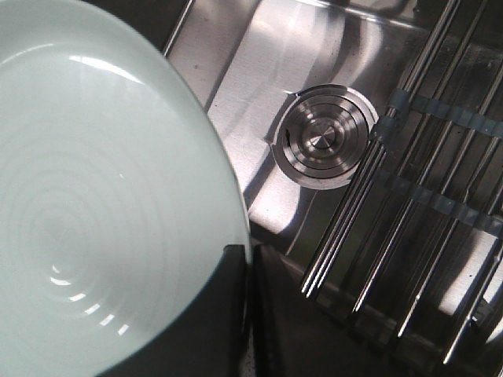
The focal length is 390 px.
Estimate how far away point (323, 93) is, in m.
0.511
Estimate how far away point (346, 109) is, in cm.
49.8
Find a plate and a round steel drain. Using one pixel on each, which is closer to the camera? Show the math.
Plate: at (122, 210), depth ≈ 14.3 cm
Round steel drain: at (322, 133), depth ≈ 50.1 cm
Compare the depths: 14.3 < 50.1
Closer to the camera: plate
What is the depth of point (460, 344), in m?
0.305
